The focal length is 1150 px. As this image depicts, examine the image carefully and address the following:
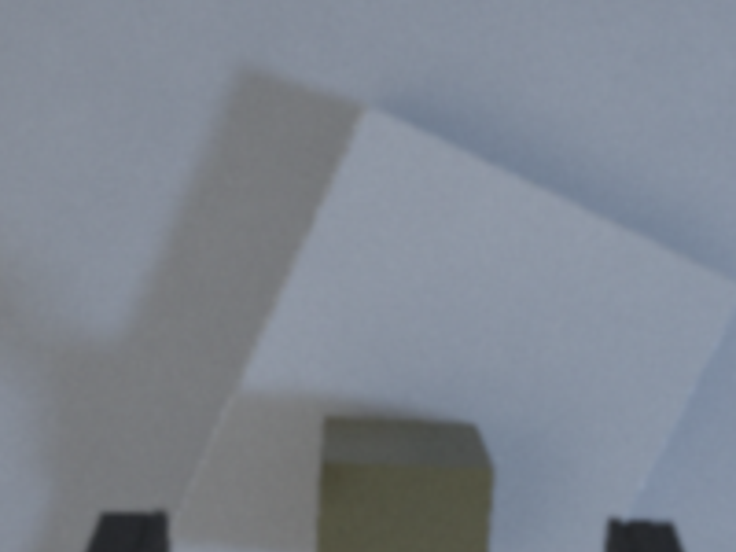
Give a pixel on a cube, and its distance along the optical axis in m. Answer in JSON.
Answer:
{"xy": [402, 524], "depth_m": 0.220}

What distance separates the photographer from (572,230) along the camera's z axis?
0.811 feet

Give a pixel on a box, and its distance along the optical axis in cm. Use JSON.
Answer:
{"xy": [450, 340], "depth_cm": 25.0}

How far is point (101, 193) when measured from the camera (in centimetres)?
27.3

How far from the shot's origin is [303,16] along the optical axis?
26.8 centimetres

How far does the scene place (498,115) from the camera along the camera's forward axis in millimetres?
272

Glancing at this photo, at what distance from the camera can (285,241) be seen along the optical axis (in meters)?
0.28
